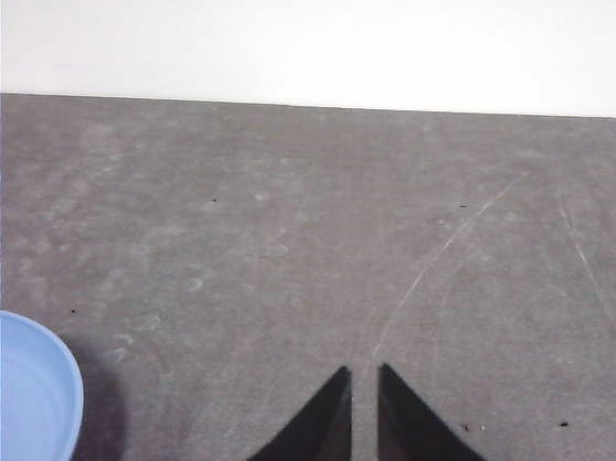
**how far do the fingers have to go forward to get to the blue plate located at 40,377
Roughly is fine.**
11 centimetres

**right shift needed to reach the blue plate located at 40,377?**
no

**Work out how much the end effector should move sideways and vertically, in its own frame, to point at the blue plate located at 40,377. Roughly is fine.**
left by 16 centimetres, down by 7 centimetres

